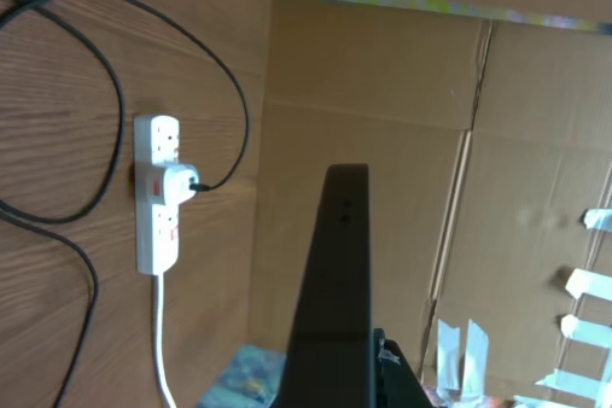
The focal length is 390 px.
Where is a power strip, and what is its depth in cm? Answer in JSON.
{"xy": [165, 179], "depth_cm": 46.2}
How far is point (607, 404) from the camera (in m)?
0.911
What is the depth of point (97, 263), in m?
0.442
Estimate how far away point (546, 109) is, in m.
0.794
